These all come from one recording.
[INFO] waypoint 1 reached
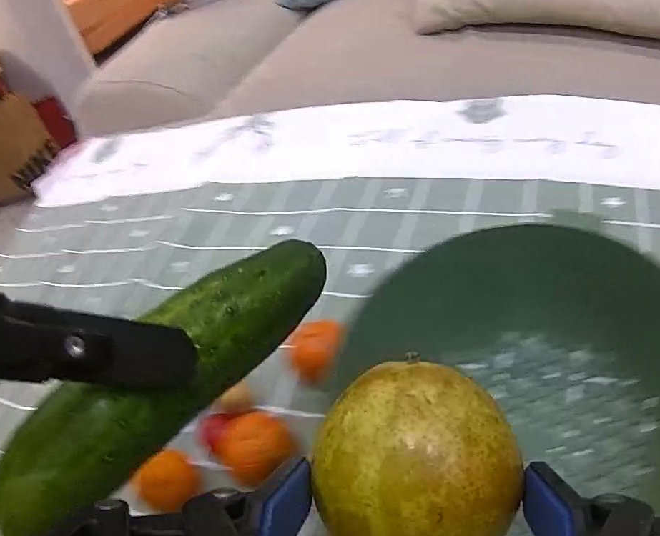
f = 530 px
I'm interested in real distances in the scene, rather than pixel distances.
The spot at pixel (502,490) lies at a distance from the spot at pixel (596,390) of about 8 inches.
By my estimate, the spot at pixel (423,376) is 5 inches from the camera.
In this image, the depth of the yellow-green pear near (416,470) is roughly 4 inches.
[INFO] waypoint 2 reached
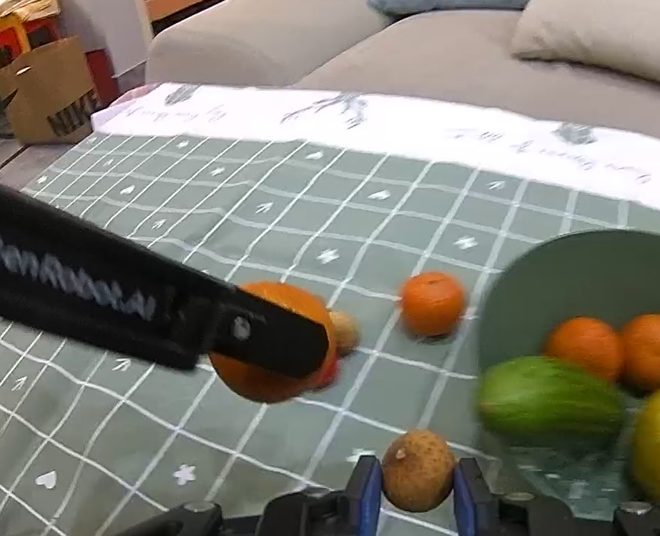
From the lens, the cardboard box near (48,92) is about 69 inches away.
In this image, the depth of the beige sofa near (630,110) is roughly 23 inches.
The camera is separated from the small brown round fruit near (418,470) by 6 inches.
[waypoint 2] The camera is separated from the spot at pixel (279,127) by 25 inches.
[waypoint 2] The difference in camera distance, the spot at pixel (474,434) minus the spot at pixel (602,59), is -14 inches.
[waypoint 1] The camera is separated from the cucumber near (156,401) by 6 inches.
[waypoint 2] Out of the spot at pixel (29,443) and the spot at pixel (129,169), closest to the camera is the spot at pixel (29,443).
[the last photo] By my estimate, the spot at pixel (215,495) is 11 inches from the camera.
